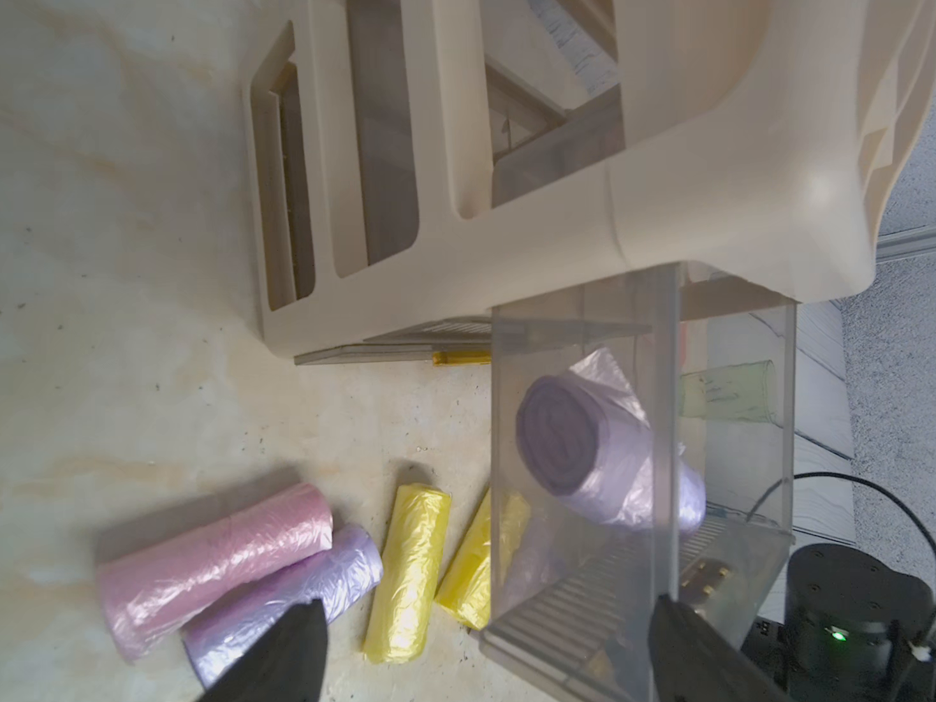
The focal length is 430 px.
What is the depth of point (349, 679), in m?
0.270
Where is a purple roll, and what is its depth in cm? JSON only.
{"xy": [336, 576], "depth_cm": 23.7}
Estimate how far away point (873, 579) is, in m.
0.250
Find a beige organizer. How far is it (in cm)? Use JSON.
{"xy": [460, 183], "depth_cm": 13.3}
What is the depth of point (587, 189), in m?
0.099
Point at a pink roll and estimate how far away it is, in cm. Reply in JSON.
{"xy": [158, 584], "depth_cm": 18.3}
